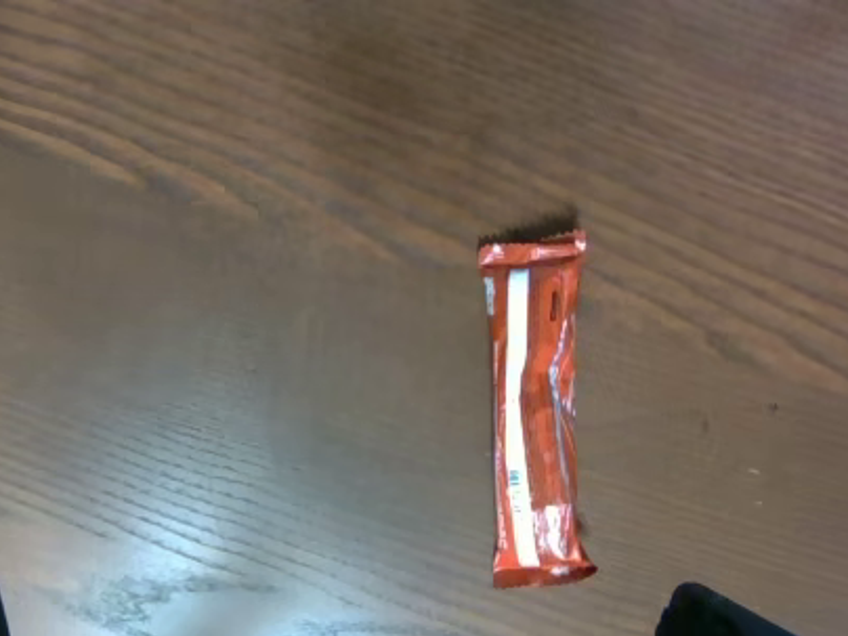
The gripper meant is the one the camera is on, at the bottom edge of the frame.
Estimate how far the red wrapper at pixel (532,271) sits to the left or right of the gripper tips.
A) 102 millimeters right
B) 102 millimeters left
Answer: A
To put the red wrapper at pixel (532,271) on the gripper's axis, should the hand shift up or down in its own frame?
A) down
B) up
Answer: A
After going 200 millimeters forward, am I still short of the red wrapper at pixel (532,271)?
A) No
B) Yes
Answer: B
